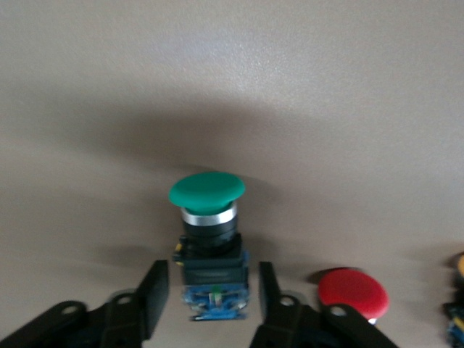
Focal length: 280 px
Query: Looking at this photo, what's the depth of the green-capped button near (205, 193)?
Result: 5.6 inches.
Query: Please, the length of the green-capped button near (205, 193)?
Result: 1.5 inches.
